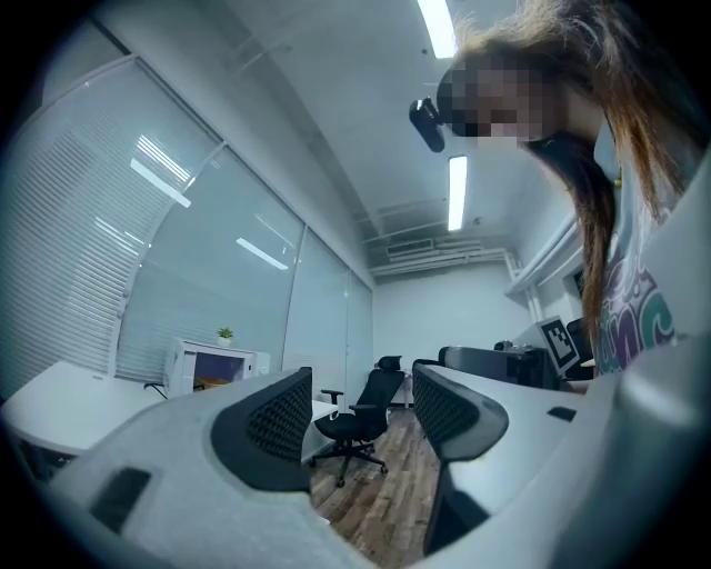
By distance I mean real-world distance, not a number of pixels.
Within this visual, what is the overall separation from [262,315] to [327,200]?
5.967 ft

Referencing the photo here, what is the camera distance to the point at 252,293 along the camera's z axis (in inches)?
41.98

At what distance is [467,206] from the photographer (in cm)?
245.7

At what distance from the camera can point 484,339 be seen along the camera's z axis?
2.56 metres

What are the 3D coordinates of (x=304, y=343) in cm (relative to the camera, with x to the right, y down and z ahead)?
(-50.9, 56.2, 147.8)

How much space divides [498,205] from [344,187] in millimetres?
2657

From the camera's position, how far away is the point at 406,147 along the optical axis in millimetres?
1764

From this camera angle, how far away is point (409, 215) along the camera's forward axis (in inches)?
112.64

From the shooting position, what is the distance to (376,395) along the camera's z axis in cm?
152.9

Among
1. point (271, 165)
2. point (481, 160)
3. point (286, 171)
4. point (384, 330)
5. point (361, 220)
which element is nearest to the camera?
point (271, 165)

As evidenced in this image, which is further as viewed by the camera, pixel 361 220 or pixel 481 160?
pixel 361 220

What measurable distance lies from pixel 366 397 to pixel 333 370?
48.3 centimetres

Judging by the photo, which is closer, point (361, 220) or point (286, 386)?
point (286, 386)

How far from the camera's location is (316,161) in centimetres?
201.8

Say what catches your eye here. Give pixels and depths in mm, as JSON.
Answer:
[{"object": "black chair", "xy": [361, 418], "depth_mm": 1322}]

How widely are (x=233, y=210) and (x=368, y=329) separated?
8.918ft

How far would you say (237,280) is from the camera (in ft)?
3.16

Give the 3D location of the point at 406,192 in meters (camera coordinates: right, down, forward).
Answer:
(0.737, -1.448, 2.426)
